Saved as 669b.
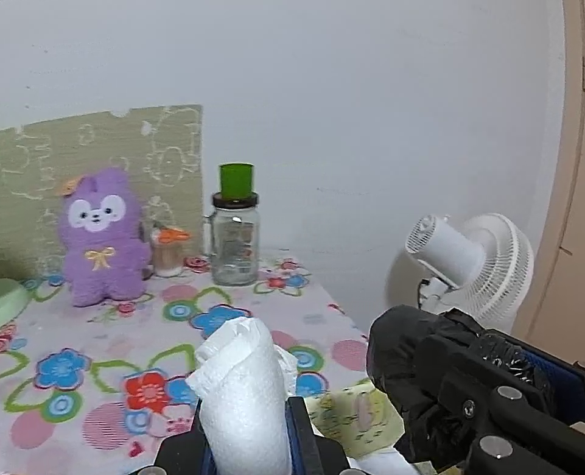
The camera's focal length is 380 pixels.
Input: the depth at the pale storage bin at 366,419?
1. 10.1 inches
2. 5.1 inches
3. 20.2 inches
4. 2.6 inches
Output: 1
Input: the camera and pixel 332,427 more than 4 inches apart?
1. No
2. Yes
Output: 2
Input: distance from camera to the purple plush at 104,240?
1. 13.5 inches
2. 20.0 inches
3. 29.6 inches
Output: 2
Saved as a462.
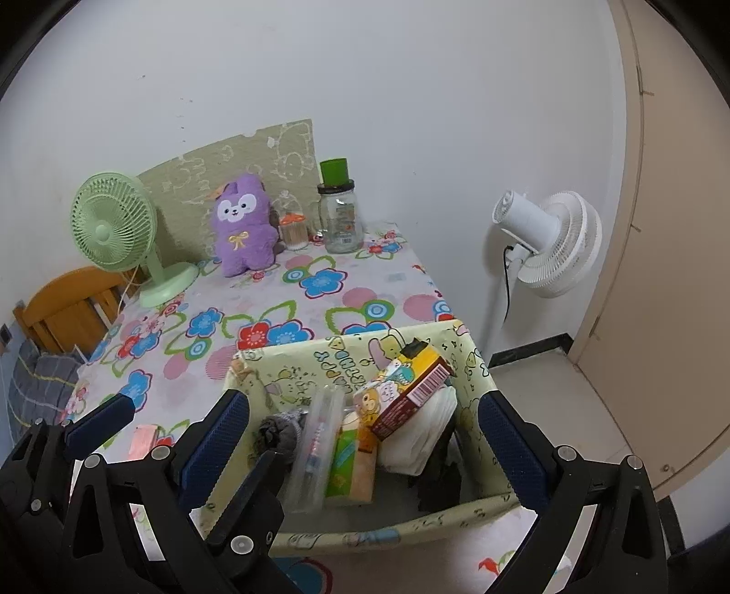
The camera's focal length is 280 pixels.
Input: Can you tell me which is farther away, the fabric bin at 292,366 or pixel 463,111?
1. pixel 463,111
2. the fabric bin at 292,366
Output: 1
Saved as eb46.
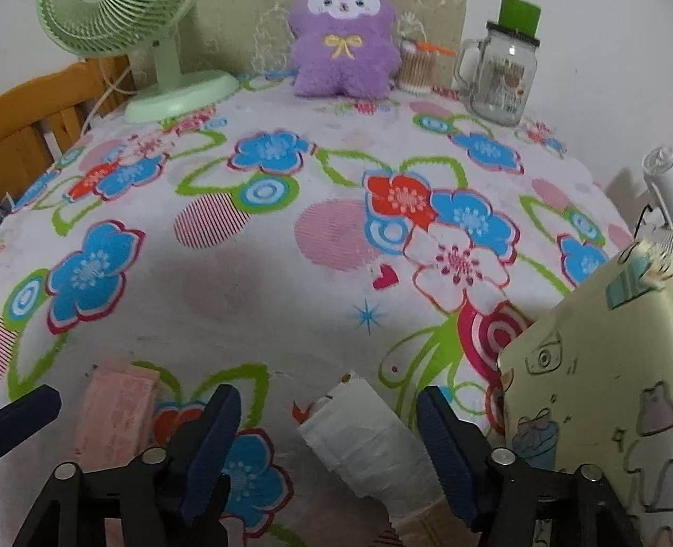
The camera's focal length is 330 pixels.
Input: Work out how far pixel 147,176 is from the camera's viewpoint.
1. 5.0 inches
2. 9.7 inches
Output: 2
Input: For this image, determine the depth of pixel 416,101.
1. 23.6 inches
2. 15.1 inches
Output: 2
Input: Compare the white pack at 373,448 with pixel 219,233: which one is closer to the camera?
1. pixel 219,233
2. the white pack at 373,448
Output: 2
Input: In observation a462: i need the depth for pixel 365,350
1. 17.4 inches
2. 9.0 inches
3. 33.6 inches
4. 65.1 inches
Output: 2
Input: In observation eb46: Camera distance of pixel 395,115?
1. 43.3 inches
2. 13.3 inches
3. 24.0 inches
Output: 2
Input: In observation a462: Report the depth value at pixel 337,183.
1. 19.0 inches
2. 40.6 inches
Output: 1
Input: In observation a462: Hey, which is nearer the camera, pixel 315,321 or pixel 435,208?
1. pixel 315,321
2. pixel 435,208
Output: 1
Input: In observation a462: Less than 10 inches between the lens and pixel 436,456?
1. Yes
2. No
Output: 1
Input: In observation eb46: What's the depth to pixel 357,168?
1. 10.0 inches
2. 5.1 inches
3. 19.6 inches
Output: 1
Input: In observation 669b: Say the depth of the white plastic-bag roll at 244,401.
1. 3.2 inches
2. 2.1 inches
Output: 1
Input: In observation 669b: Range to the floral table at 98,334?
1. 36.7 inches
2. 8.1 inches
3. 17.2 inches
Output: 3
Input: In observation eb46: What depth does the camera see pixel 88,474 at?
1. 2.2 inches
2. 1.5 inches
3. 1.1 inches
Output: 1
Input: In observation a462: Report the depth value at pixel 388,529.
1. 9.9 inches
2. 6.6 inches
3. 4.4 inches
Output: 3
